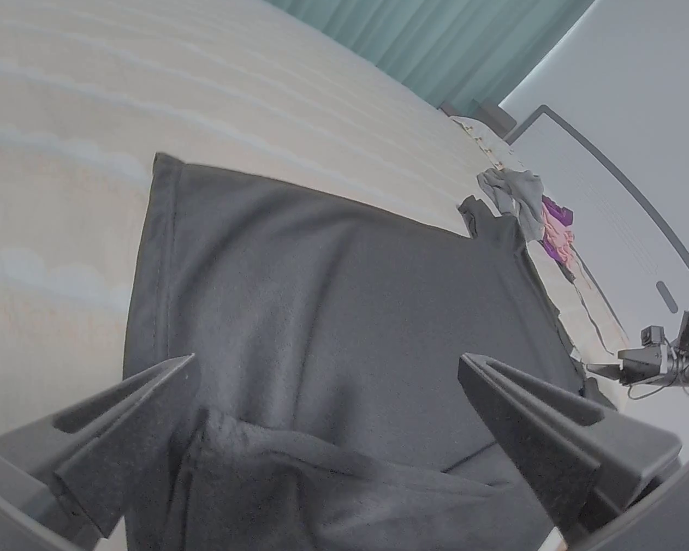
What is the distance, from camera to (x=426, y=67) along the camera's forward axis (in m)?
1.35

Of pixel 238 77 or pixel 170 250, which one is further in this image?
pixel 238 77

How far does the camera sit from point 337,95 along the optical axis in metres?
0.42

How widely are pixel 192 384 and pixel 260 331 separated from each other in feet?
0.15

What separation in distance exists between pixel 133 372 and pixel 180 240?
68 mm

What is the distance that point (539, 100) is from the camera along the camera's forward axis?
4.559ft

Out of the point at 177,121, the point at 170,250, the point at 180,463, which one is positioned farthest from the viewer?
the point at 177,121

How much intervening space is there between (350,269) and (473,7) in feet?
5.96

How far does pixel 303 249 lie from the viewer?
182mm

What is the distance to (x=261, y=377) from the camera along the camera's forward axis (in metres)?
0.12

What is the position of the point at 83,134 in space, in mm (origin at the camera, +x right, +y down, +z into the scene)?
(-163, -80, 120)

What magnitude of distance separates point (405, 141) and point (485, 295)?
33.6 centimetres

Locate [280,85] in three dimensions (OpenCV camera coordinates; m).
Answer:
(-0.084, -0.248, 0.314)

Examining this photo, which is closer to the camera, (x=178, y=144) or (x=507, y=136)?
(x=178, y=144)

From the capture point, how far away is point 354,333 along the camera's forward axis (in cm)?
17.2

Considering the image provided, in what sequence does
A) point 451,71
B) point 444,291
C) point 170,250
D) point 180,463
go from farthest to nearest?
point 451,71, point 444,291, point 170,250, point 180,463

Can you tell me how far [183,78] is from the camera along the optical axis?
204 mm

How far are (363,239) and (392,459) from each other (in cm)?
15.4

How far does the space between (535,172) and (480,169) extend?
2.834 ft

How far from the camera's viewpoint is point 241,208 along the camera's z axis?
16.6 centimetres

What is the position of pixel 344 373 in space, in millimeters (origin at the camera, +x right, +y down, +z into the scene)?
(0, 53, 153)

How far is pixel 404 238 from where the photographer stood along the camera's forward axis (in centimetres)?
26.9

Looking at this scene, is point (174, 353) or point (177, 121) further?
point (177, 121)
